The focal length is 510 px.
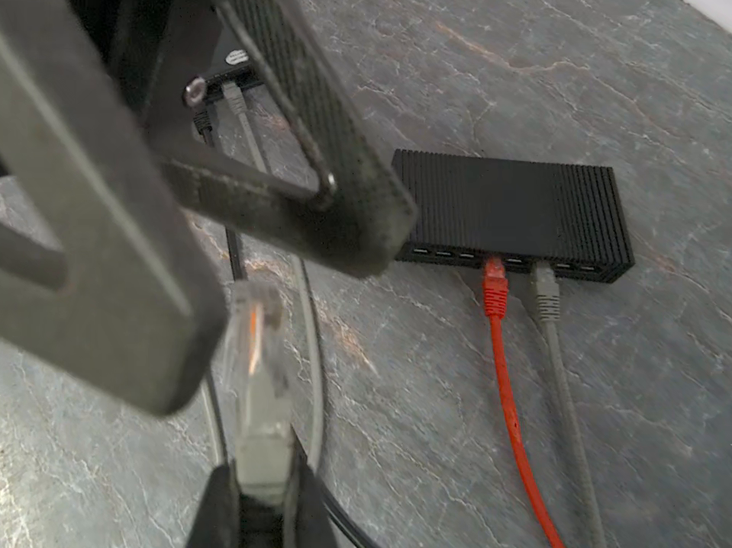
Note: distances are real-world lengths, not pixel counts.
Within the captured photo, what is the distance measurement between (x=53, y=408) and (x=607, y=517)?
30.6cm

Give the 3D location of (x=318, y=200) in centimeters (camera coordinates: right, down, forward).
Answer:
(-0.8, -1.2, 8.7)

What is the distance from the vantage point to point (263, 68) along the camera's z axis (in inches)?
3.32

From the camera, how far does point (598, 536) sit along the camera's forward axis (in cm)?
30.6

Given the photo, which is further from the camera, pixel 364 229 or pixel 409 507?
pixel 409 507

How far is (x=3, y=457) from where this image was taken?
0.27 metres

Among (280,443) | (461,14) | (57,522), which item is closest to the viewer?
(280,443)

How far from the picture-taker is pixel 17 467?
271 mm

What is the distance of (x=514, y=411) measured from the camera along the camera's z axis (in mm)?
320

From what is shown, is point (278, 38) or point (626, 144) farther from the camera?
point (626, 144)

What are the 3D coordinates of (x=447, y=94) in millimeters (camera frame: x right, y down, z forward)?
(61, -134, 414)

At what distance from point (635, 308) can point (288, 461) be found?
1.087 ft

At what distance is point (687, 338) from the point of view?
1.193 ft

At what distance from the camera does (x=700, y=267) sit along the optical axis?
0.38m

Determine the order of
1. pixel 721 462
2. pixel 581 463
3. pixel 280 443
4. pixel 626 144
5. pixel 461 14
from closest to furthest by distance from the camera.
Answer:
1. pixel 280 443
2. pixel 581 463
3. pixel 721 462
4. pixel 626 144
5. pixel 461 14

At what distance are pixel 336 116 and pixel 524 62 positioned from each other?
402 millimetres

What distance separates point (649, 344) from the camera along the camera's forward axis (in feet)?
1.18

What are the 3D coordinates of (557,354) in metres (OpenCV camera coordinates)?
(0.104, 0.040, 0.334)

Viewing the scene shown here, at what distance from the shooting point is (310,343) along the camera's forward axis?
317mm

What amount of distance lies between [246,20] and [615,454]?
0.32 m

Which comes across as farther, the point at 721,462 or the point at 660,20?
the point at 660,20

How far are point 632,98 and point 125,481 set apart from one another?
0.44 meters

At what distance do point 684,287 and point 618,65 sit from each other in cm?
17.7
